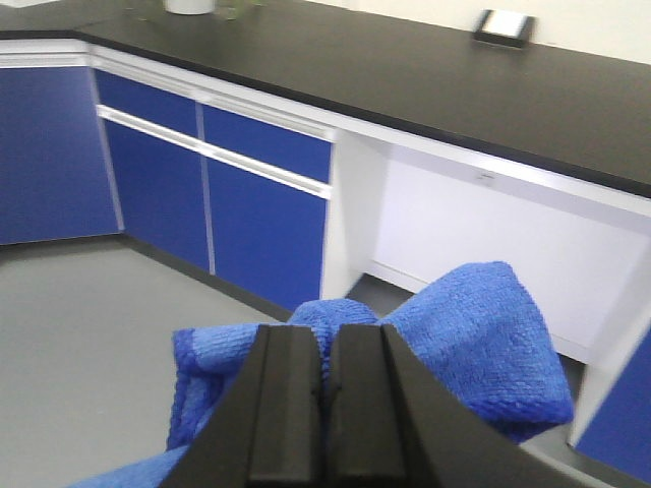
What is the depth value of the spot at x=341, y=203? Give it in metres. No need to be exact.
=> It's roughly 1.23 m from the lens.
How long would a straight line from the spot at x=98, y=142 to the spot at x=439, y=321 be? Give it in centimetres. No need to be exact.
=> Around 157 cm.
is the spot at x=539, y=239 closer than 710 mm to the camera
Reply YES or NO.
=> NO
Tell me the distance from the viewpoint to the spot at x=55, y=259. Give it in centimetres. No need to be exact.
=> Roughly 171 cm.
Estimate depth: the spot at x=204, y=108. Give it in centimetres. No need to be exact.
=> I'd estimate 123 cm.
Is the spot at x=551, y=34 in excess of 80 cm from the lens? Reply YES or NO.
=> YES
